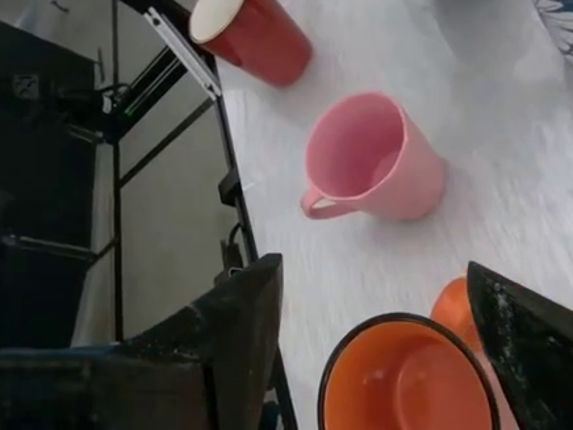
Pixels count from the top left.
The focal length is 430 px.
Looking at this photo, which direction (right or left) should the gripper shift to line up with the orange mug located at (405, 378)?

right

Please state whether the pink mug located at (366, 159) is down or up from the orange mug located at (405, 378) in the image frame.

up

